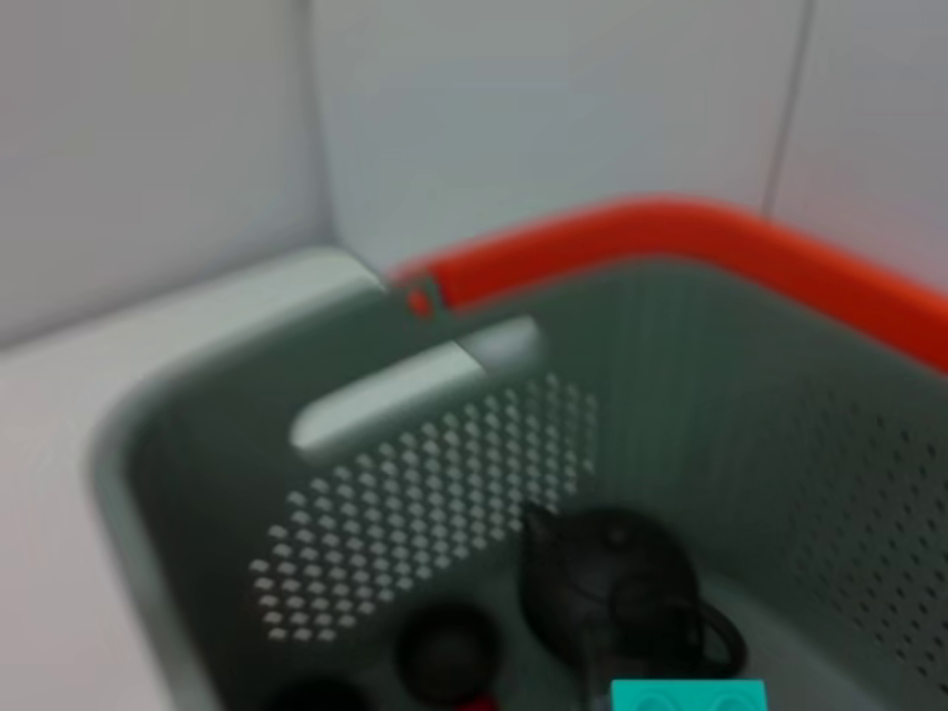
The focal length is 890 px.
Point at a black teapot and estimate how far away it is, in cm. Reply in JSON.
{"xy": [615, 578], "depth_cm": 37.8}
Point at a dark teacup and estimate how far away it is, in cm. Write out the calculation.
Position in the image: (446, 651)
Endpoints: (396, 656), (499, 656)
Apparent span = 499 − 396 = 103 px
Real span ≈ 4.6 cm
Distance = focal length × real span / apparent span = 890 × 4.6 / 103 = 39.7 cm
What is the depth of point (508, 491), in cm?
41.0
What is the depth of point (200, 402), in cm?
28.5
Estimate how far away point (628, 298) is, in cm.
37.2
